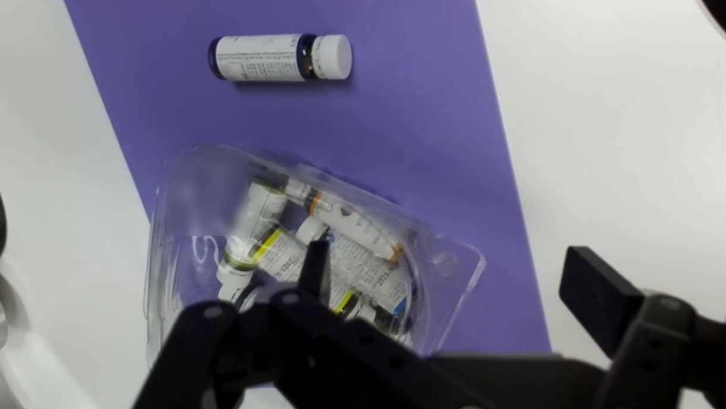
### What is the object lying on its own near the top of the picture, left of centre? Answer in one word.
Bottle

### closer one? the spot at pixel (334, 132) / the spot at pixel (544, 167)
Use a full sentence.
Of the two, the spot at pixel (334, 132) and the spot at pixel (544, 167), the one nearest the camera is the spot at pixel (544, 167).

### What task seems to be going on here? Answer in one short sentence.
The robot seems to be moving small bottles into or out of a clear plastic container.

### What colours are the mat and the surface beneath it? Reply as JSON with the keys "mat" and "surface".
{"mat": "purple", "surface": "white"}

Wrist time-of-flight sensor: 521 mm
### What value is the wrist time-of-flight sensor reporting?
521 mm

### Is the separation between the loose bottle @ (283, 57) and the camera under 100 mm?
Nope.

